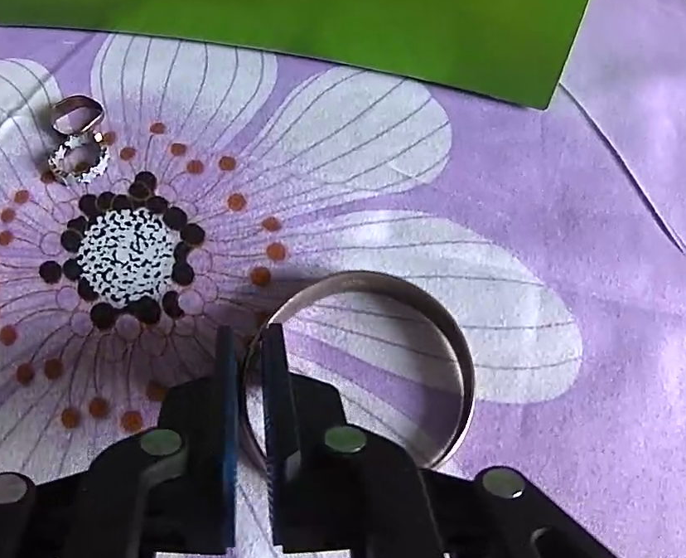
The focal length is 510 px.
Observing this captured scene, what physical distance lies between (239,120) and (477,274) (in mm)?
98

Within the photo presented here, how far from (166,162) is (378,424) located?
0.350ft

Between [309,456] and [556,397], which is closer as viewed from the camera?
[309,456]

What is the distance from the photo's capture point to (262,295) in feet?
0.462

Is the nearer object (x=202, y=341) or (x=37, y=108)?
(x=202, y=341)

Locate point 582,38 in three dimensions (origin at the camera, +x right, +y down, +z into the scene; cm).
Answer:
(13.1, -11.8, 22.6)

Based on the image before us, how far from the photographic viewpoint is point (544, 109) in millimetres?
188

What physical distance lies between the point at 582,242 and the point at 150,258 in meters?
0.140

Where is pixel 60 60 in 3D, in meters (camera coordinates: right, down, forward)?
(-0.122, -0.095, 0.184)

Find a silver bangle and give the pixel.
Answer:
[427, 327]

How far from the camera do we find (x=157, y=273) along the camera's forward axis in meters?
0.141

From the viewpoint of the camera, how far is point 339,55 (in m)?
0.188

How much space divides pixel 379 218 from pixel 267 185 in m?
0.037

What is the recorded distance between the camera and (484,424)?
128 mm

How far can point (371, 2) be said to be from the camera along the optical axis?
163 mm

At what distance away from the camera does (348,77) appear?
0.626 ft

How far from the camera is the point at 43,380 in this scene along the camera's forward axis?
0.393ft

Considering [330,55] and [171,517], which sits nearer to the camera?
[171,517]
